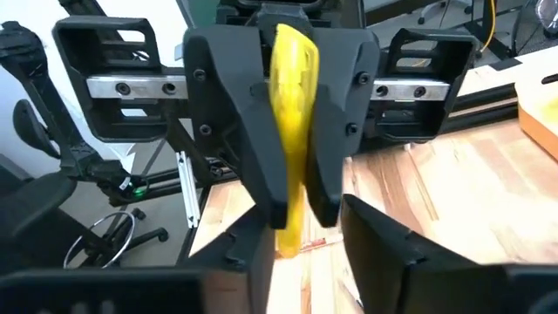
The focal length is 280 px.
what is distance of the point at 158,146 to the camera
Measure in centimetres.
304.2 centimetres
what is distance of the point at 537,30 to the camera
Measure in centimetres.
159.1 centimetres
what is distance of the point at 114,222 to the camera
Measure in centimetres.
198.7 centimetres
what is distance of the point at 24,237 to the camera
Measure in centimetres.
139.9 centimetres
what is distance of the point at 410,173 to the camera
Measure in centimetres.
47.2 centimetres
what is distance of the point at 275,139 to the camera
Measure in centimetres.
8.6 centimetres
